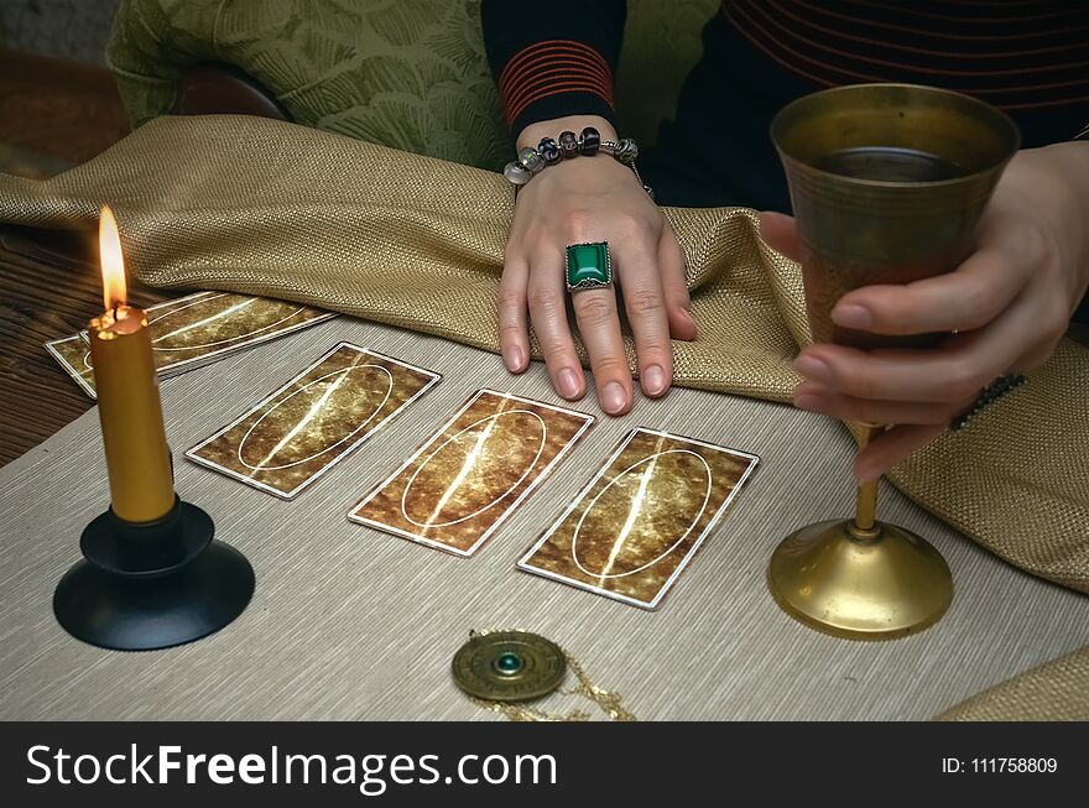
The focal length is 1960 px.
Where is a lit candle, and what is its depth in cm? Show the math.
Position in the image: (129, 395)
Edge pixels: (104, 207), (146, 521)
Apparent size = sqrt((146 - 104)^2 + (521 - 207)^2) = 317 px
True size ≈ 10.2 cm
Distance = focal length * true size / apparent size = 1960 * 10.2 / 317 = 63.1 cm
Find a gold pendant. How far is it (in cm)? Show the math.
Position in the image: (525, 677)
Edge pixels: (454, 656), (634, 717)
Apparent size = sqrt((634 - 454)^2 + (717 - 656)^2) = 190 px
True size ≈ 6.3 cm
Distance = focal length * true size / apparent size = 1960 * 6.3 / 190 = 65.0 cm
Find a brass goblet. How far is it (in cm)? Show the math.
Position in the image: (856, 236)
Edge pixels: (853, 637), (894, 84)
Apparent size = sqrt((894 - 853)^2 + (637 - 84)^2) = 555 px
True size ≈ 17.3 cm
Distance = focal length * true size / apparent size = 1960 * 17.3 / 555 = 61.1 cm
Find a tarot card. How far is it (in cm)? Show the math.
Position in the image: (197, 332)
Edge pixels: (56, 359), (333, 312)
Apparent size = sqrt((333 - 56)^2 + (359 - 312)^2) = 281 px
True size ≈ 12.2 cm
Distance = focal length * true size / apparent size = 1960 * 12.2 / 281 = 85.1 cm
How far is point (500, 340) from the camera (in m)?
0.831
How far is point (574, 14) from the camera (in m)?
0.973
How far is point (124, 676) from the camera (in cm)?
65.0
